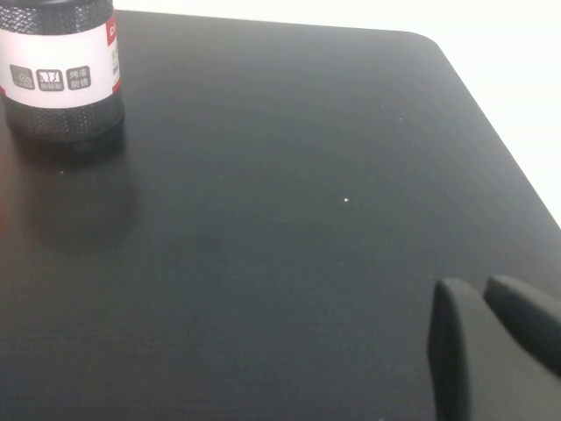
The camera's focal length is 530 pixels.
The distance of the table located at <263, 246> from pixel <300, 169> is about 85 mm.
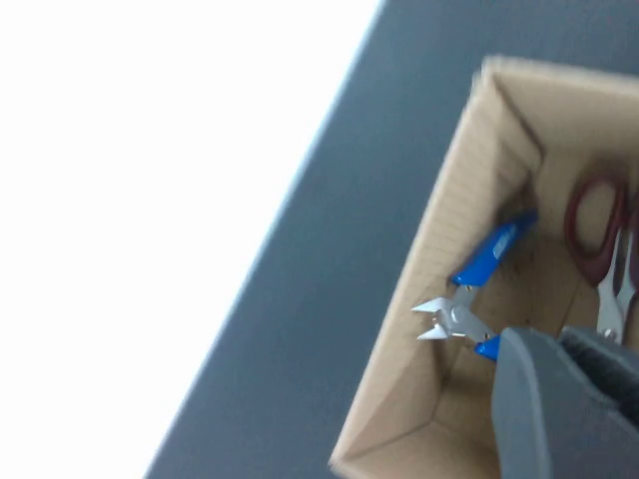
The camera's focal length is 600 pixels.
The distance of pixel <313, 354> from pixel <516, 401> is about 389 mm.
